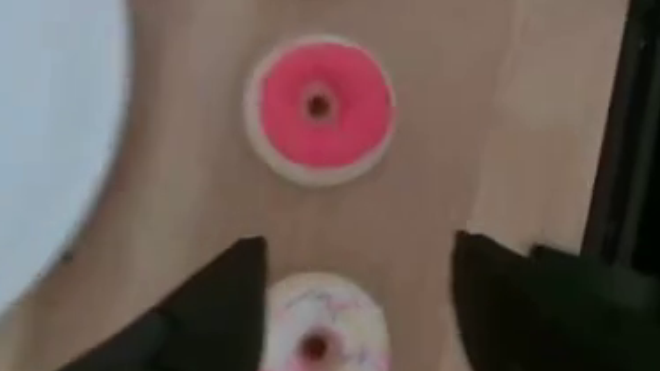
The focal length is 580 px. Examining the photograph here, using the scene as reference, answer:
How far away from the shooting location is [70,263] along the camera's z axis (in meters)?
0.191

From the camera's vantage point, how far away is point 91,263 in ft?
0.631

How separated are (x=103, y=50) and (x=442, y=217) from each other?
0.130 metres

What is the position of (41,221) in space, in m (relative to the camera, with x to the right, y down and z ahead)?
(-0.089, 0.011, 0.173)

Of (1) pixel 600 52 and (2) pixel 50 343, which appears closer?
(2) pixel 50 343

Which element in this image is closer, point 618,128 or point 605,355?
point 605,355

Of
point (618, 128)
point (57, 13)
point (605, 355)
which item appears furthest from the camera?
point (618, 128)

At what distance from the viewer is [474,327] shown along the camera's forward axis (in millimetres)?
96

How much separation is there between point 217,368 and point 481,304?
0.044 m

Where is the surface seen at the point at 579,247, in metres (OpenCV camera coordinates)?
(0.093, 0.023, 0.220)

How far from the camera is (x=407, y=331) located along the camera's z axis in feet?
0.686

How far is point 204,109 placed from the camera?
198mm

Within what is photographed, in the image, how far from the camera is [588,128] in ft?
0.725

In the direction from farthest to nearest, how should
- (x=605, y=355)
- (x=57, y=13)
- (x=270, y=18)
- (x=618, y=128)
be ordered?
(x=618, y=128)
(x=270, y=18)
(x=57, y=13)
(x=605, y=355)

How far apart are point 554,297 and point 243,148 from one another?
0.455ft

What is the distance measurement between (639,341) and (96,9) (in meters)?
0.174

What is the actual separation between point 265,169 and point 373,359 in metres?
0.073

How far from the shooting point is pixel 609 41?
22.2 centimetres

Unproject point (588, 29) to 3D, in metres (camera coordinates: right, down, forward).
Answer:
(0.099, -0.060, 0.221)

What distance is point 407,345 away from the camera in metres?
0.209

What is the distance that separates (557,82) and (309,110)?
0.326ft

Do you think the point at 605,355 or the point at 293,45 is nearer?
the point at 605,355

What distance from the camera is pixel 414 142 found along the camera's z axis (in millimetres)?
210
